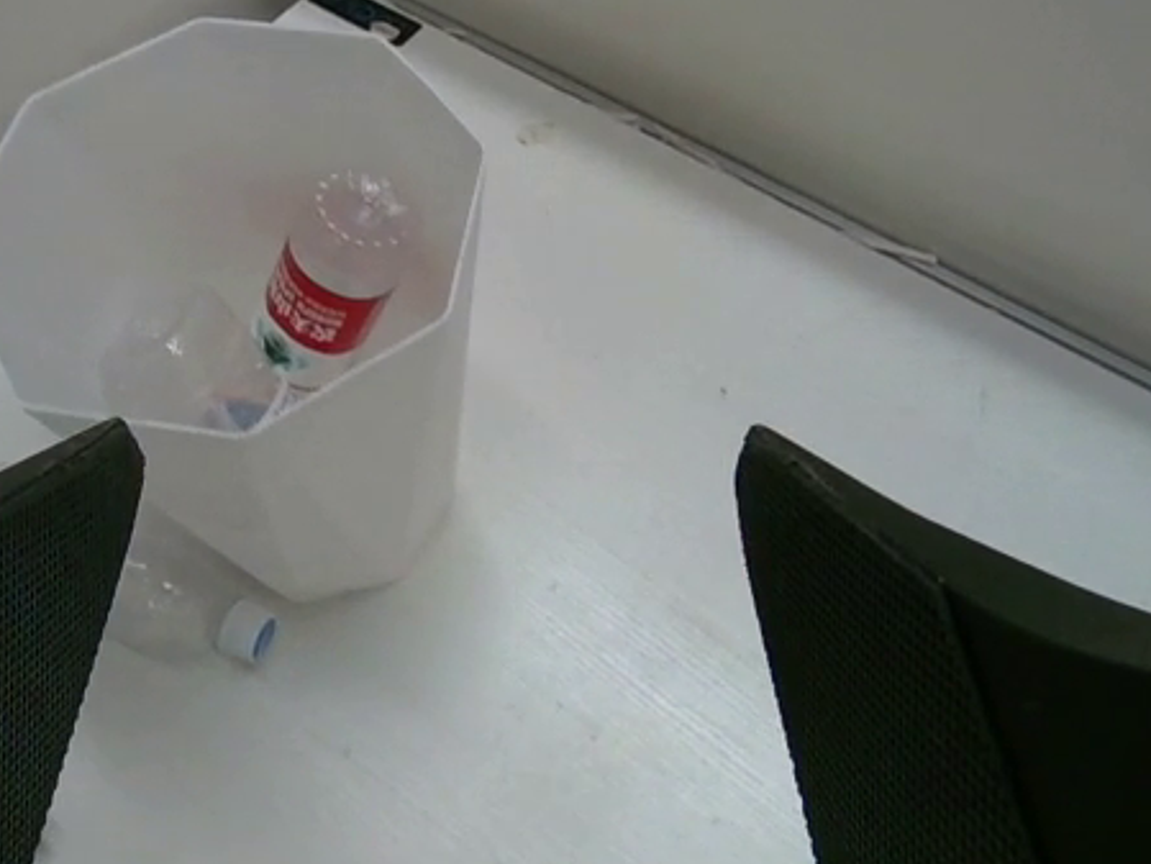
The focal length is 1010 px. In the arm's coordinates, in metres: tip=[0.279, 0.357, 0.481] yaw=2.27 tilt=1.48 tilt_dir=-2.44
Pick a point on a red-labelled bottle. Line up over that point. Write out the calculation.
Red-labelled bottle: pixel (326, 288)
Spot straight below the gripper: (505, 849)
Error right in the picture ≈ -0.083 m
Error up in the picture ≈ 0.234 m
Picture right, in the arm's axes = (cos(yaw), sin(yaw)) = (cos(2.27), sin(2.27)) = (-0.644, 0.765)
Picture up, in the arm's axes = (-sin(yaw), cos(yaw)) = (-0.765, -0.644)
Move = error right × picture right + error up × picture up = -0.083 × (-0.644, 0.765) + 0.234 × (-0.765, -0.644) = (-0.126, -0.214) m
Goal = tip + move = (0.279, 0.357) + (-0.126, -0.214) = (0.153, 0.143) m
Length of the move = √((-0.126)² + (-0.214)²) = 0.248 m
Lined up to begin with (within 0.02 m)? 0.248 ≥ 0.02, so no
